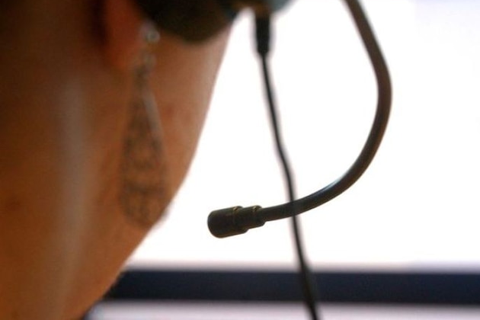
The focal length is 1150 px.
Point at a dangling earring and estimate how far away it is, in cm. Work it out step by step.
Pixel: (143, 147)
Edge pixels: (143, 226), (145, 27)
Span in pixels = √((145 - 143)² + (226 - 27)²) = 199 px
True span ≈ 6.8 cm
Depth = focal length × true span / span in pixels = 1150 × 6.8 / 199 = 39.3 cm
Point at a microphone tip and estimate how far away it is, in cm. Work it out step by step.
Pixel: (234, 220)
Edge pixels: (207, 225), (260, 216)
Span in pixels = √((260 - 207)² + (225 - 216)²) = 54 px
True span ≈ 1.9 cm
Depth = focal length × true span / span in pixels = 1150 × 1.9 / 54 = 40.5 cm
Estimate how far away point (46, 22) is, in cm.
35.2
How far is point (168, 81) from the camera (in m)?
0.39
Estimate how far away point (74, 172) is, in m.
0.37
